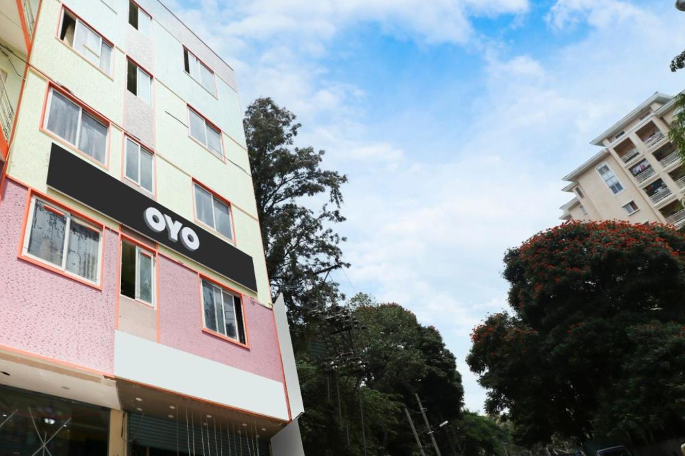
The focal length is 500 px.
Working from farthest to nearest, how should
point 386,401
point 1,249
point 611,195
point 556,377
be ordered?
1. point 611,195
2. point 556,377
3. point 386,401
4. point 1,249

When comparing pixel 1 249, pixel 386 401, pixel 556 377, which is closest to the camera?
pixel 1 249

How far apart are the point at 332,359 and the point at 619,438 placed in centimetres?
1654

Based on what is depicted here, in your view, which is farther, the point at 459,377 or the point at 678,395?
the point at 459,377

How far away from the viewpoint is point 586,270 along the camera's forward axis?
29258 millimetres

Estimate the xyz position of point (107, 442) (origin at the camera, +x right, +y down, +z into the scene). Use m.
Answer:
(-4.35, 3.92, 9.25)

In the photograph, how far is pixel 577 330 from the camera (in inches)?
1103

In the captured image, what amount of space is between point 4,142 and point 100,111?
3346mm

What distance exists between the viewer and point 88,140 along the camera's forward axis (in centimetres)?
1085

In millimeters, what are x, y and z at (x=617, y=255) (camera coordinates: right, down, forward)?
(15128, 1408, 29410)

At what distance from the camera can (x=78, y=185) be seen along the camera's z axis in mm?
9783

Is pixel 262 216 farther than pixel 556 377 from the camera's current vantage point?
No

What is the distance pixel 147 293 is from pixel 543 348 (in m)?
25.1

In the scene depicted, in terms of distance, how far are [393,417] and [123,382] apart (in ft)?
52.6

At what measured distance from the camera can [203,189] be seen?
14158 millimetres

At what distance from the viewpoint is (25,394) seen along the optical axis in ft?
27.2

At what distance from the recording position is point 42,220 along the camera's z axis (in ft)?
28.9

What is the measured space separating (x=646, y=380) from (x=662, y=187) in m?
36.0

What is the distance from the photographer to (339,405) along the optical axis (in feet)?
61.9

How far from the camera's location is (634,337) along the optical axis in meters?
26.1

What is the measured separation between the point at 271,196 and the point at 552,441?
32.6 m

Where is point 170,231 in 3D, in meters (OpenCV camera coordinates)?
(-4.11, 0.06, 11.75)
